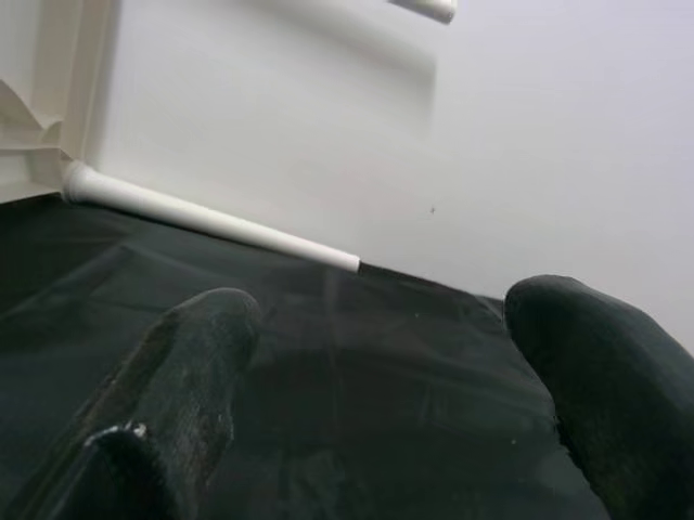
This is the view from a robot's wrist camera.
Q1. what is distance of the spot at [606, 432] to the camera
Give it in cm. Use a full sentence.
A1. The spot at [606, 432] sits 7 centimetres from the camera.

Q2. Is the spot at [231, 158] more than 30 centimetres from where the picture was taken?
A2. yes

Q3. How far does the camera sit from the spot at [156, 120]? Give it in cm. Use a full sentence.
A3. The z-distance from the camera to the spot at [156, 120] is 58 centimetres.

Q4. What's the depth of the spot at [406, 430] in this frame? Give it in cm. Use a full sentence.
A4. Relative to the camera, the spot at [406, 430] sits at a depth of 29 centimetres.

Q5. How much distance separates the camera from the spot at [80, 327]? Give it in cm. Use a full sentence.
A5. The spot at [80, 327] appears at a camera distance of 29 centimetres.

